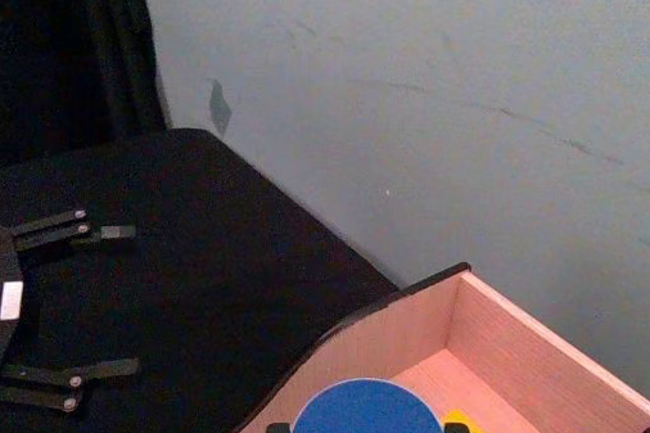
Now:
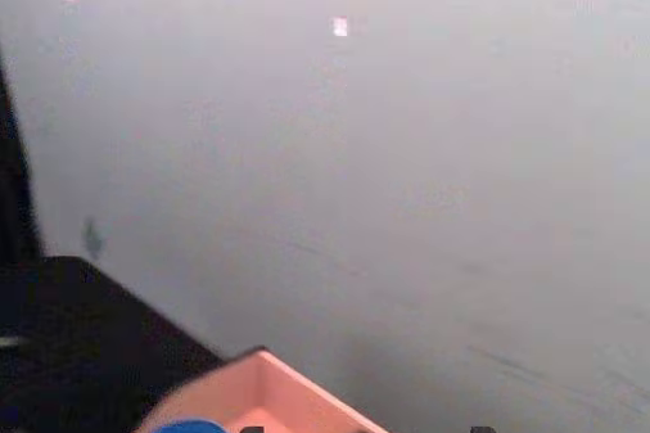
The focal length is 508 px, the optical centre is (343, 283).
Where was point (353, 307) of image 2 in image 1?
[595, 213]
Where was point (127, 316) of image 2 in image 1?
[257, 202]
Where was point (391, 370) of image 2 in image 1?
[643, 313]
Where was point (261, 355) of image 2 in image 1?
[463, 278]
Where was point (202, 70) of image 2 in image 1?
out of view
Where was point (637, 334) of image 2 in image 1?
out of view
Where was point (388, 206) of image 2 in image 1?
out of view
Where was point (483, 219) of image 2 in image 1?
out of view
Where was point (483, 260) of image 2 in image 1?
out of view
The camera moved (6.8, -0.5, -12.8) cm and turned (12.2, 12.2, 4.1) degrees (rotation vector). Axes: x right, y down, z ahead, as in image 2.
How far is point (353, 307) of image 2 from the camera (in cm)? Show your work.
In image 1: (595, 213)
Lens distortion: small
With the camera's turn undone = (595, 213) rotated by (-12.2, -12.2, -4.1) degrees = (468, 310)
Disparity in x = 468 - 353 = 115 px
Pixels from centre = 468 - 343 = 125 px
Depth = (focal length · move right - pixels from centre · move ahead) / disparity = (508 · 6.8 - 125 · (-12.8)) / 115 = (3454.4 - (-1600)) / 115 = 5054.4 / 115 = 44.0 cm
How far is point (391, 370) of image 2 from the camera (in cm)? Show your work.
In image 1: (643, 313)
Lens distortion: small
With the camera's turn undone = (643, 313) rotated by (-12.2, -12.2, -4.1) degrees = (523, 400)
Disparity in x = 523 - 391 = 132 px
Pixels from centre = 523 - 343 = 180 px
Depth = (focal length · move right - pixels from centre · move ahead) / disparity = (508 · 6.8 - 180 · (-12.8)) / 132 = (3454.4 - (-2304)) / 132 = 5758.4 / 132 = 43.6 cm
